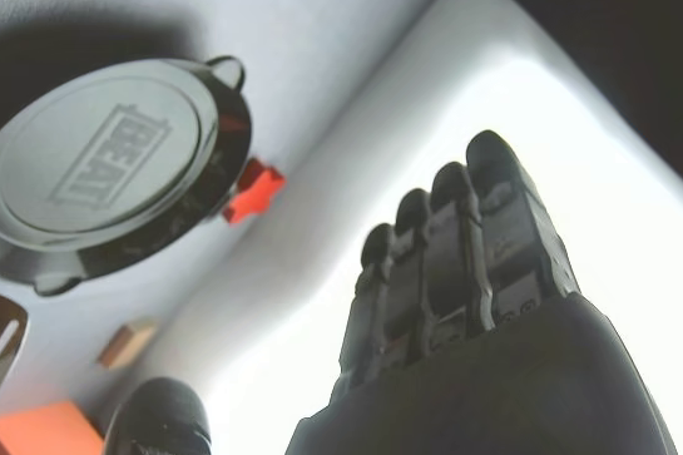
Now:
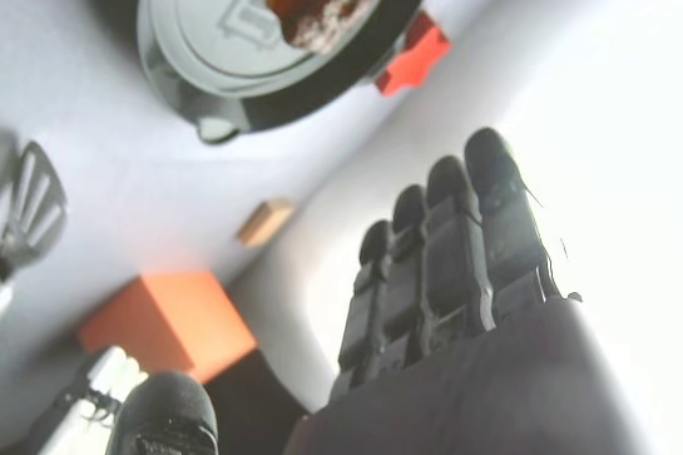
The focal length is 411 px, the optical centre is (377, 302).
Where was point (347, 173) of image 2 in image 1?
[211, 286]
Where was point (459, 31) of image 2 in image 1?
[292, 168]
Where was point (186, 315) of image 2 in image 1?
out of view
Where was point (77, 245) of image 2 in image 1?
out of view
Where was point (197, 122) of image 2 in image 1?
[31, 281]
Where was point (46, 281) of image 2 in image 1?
out of view
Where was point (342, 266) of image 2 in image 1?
[217, 373]
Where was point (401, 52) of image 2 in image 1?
[238, 193]
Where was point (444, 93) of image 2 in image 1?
[289, 214]
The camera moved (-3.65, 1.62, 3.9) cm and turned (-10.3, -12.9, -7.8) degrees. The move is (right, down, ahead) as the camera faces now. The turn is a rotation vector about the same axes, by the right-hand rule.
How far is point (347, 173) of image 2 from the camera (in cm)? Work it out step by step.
Match in image 1: (211, 286)
Lens distortion: small
Without the rotation = (211, 286) rotated by (10.3, 12.9, 7.8) degrees = (317, 198)
Disparity in x = 317 − 347 = -30 px
Pixels from centre = 317 − 377 = -60 px
Depth = (focal length × move right − pixels from centre × move ahead) / disparity = (411 × (-3.65) − (-60) × 3.9) / (-30) = (-1500.15 − (-234)) / (-30) = -1266.15 / (-30) = 42.2 cm
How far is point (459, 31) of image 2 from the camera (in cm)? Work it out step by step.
Match in image 1: (292, 168)
Lens distortion: small
Without the rotation = (292, 168) rotated by (10.3, 12.9, 7.8) degrees = (408, 78)
Disparity in x = 408 − 459 = -51 px
Pixels from centre = 408 − 377 = 31 px
Depth = (focal length × move right − pixels from centre × move ahead) / disparity = (411 × (-3.65) − 31 × 3.9) / (-51) = (-1500.15 − 120.9) / (-51) = -1621.05 / (-51) = 31.8 cm
